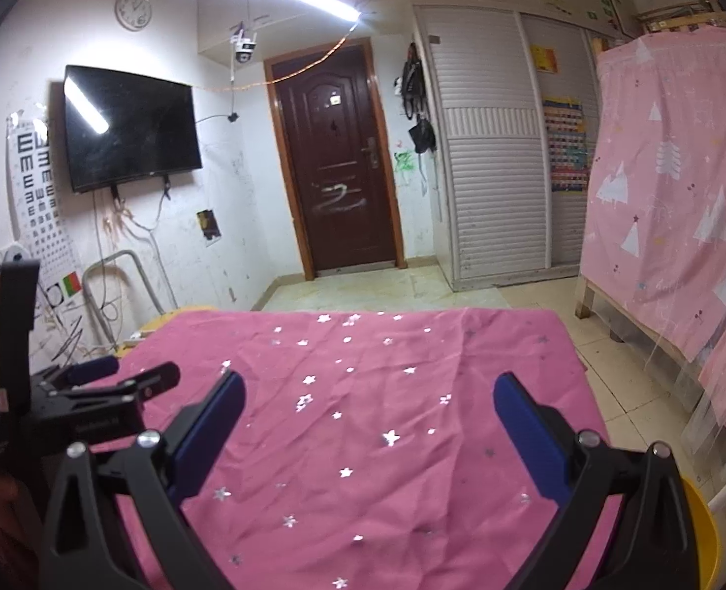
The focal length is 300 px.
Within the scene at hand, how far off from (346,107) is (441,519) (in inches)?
103.86

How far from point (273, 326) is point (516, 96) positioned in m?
2.033

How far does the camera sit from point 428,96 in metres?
1.543

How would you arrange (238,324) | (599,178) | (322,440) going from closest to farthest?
(322,440)
(238,324)
(599,178)

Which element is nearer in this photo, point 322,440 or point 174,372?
point 174,372

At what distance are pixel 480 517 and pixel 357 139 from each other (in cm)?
256.7

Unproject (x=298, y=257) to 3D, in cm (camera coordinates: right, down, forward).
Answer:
(-58.8, -34.1, 269.4)

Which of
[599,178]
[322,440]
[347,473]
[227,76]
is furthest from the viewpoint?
[227,76]

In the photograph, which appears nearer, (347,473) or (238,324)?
(347,473)

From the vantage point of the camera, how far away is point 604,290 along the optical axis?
1.163m

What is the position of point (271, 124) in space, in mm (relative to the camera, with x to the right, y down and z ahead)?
(-776, -1439, 2192)

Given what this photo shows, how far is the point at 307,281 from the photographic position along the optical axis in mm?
2722

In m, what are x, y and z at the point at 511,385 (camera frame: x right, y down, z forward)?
(0.053, 0.032, 0.096)

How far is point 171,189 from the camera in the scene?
1342 millimetres

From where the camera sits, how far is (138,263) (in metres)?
1.024

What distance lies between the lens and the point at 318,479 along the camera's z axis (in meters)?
0.171

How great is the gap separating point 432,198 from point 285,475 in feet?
7.342

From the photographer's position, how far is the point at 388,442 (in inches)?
7.65

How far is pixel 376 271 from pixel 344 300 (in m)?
0.562

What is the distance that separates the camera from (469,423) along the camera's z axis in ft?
0.636

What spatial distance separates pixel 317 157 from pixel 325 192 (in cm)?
31.4

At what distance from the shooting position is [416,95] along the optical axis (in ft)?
5.195

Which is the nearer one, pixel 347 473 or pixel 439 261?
pixel 347 473
